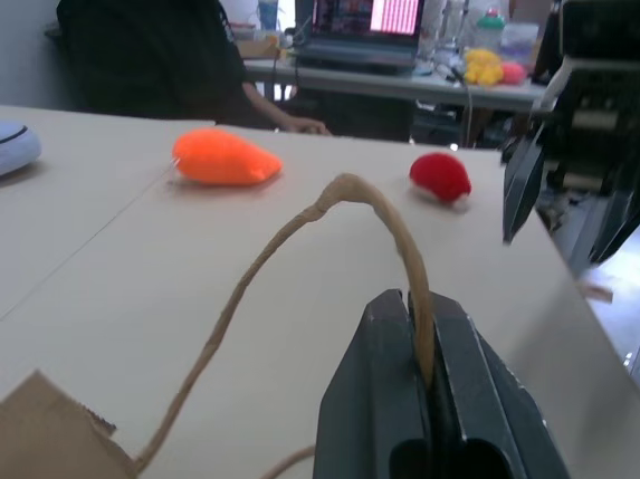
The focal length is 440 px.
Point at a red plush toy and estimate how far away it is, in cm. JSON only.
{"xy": [441, 178], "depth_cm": 47.7}
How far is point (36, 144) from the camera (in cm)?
52.2
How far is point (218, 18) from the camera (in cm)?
95.4
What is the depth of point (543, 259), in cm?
41.5
